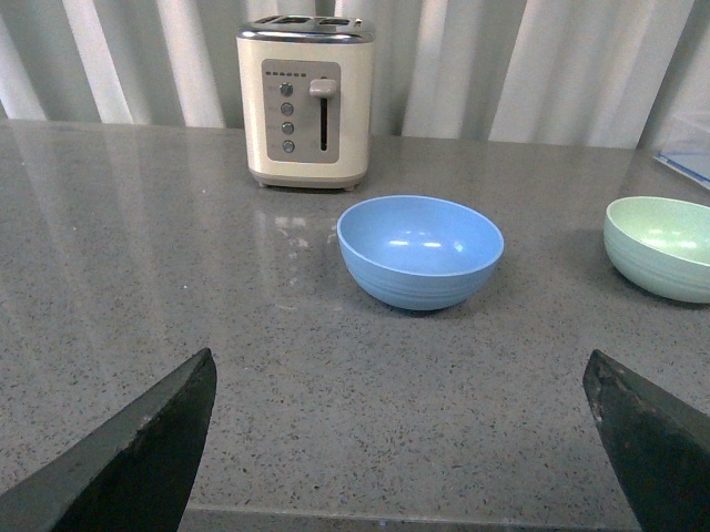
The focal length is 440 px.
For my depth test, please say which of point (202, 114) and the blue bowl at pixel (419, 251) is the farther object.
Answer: Point (202, 114)
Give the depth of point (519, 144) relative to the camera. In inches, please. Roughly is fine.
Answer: 31 in
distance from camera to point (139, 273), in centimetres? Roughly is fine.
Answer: 39 cm
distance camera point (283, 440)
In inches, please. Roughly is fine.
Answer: 10 in
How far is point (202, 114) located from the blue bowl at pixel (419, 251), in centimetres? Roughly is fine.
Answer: 56 cm
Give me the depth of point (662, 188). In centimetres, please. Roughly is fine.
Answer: 63 cm
